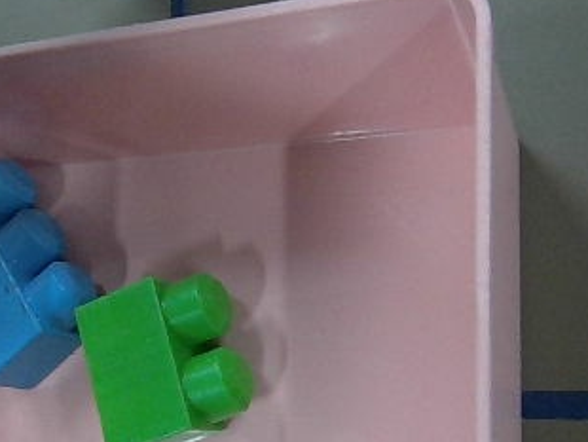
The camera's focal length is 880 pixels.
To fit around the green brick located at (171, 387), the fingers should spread fifty-four millimetres.
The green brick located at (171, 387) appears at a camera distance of three hundred thirty-seven millimetres.
